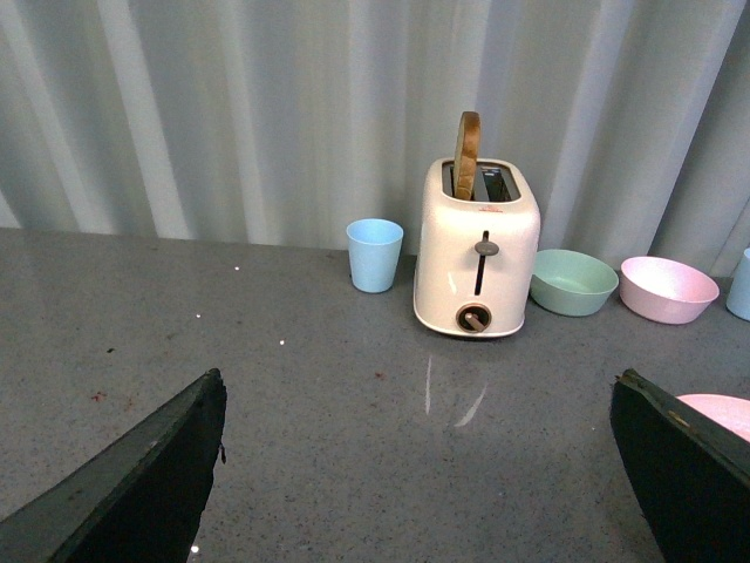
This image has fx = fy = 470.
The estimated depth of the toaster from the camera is 48 centimetres.
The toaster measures 13 centimetres across.
